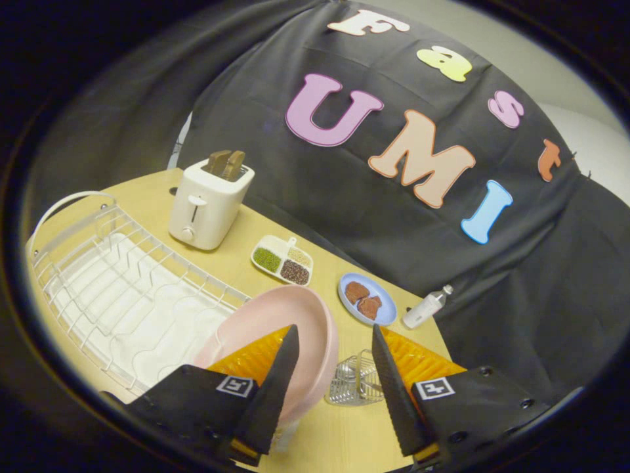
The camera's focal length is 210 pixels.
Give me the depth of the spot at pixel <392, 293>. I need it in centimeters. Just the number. 72.1
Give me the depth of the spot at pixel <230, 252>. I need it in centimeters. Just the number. 51.8
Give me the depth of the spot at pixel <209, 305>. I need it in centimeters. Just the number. 33.1
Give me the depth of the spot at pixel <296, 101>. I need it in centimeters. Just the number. 62.1
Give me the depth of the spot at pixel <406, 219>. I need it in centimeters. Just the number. 75.3
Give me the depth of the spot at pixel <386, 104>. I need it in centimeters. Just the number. 58.4
